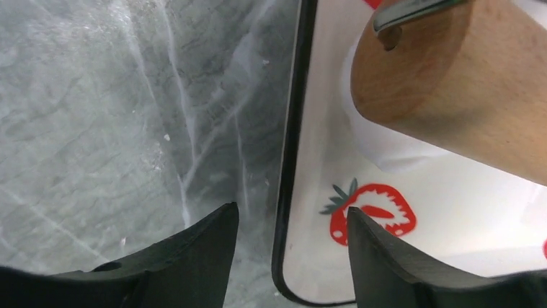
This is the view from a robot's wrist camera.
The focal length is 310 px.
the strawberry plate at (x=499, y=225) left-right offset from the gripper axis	0.14 metres right
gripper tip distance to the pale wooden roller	0.10 metres
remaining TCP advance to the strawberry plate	0.03 metres
